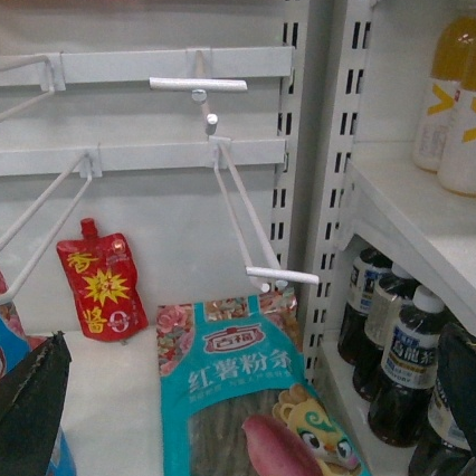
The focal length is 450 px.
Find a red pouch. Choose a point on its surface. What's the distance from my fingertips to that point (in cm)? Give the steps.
Where the fingertips would meet: at (249, 357), depth ~ 10.0 cm
Red pouch: at (100, 267), depth ~ 59.6 cm
Forward = object depth - fingertip depth = 59.6 - 10.0 = 49.6 cm
Right of the fingertips ~ -15.5 cm
Down from the fingertips ~ -0.7 cm
Straight-line distance = sqrt(forward**2 + right**2 + down**2) = sqrt(49.6**2 + (-15.5)**2 + (-0.7)**2) = 52.0 cm
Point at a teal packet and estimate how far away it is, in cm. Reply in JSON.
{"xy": [253, 443], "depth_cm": 43.3}
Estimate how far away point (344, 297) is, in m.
0.669
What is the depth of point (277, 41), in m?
0.490
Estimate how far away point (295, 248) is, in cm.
66.2
